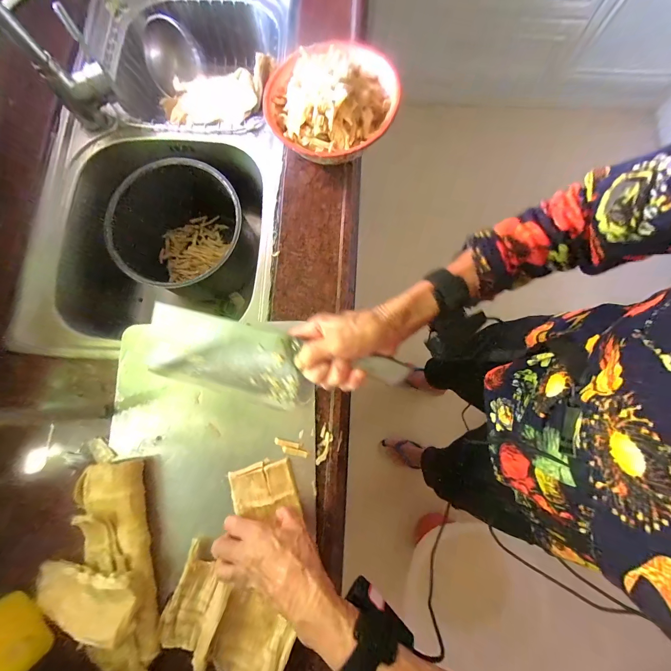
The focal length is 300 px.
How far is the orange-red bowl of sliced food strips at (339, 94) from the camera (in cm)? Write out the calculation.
Edges: (262, 99), (400, 99)
True size ≈ 20.8 cm
Size in the image = 400 - 262 = 138 px
Distance from the camera = focal length × true size / size in the image = 300 × 20.8 / 138 = 45.2 cm
